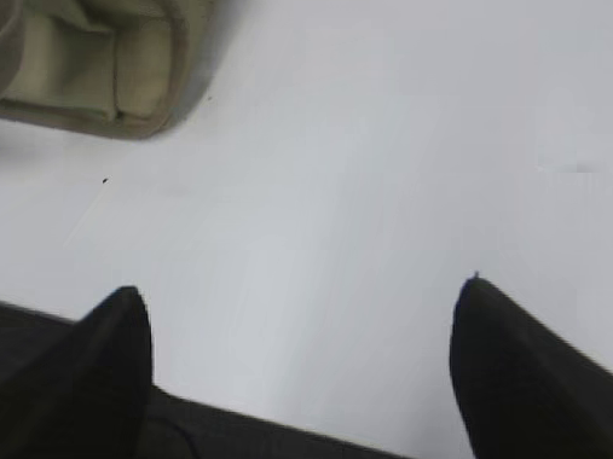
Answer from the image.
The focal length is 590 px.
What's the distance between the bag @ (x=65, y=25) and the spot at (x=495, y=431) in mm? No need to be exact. About 277 millimetres
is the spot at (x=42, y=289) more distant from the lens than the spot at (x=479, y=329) Yes
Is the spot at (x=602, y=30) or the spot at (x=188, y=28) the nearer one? The spot at (x=188, y=28)
